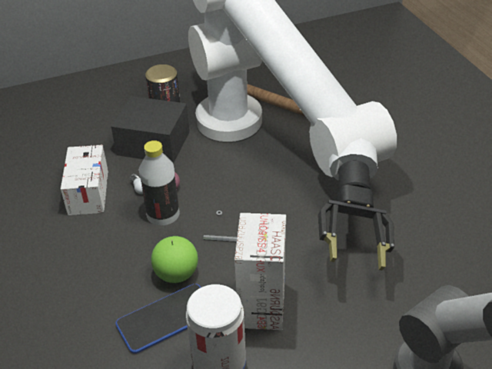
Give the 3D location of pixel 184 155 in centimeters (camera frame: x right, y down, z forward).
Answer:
(-12.7, -6.0, 142.4)

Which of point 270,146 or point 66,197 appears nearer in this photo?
point 66,197

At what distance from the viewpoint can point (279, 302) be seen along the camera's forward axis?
3.432ft

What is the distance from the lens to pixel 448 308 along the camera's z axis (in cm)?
89.1

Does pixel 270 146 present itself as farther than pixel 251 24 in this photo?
Yes

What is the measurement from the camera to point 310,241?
4.055 ft

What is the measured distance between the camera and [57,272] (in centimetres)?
119.6

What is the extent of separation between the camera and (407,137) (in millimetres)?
1449

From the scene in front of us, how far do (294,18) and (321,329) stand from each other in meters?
0.977

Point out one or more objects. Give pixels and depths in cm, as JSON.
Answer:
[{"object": "box", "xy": [261, 269], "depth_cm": 99.8}]

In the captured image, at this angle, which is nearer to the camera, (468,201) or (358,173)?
(358,173)

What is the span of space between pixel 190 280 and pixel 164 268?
2.59 inches

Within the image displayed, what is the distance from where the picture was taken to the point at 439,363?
3.146 ft

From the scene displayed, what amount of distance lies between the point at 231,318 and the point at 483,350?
1.344 ft

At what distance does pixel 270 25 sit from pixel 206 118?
1.027 feet

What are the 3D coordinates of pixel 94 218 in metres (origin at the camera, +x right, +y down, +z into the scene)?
(-0.286, 0.064, 1.293)

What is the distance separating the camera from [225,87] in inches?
54.82

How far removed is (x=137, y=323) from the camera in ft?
3.612
